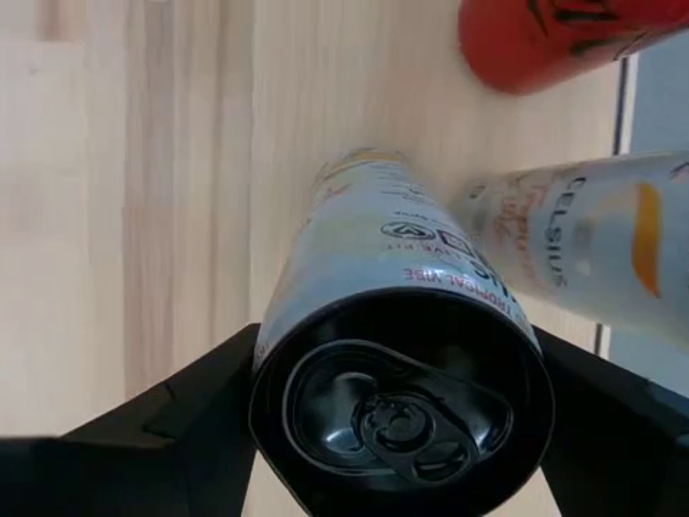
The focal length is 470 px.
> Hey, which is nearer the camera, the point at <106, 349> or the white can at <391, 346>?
the white can at <391, 346>
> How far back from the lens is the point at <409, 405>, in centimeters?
approximately 8.0 cm
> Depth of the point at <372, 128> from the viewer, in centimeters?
approximately 23.7 cm
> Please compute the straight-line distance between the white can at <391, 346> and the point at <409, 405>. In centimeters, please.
approximately 1.1 cm
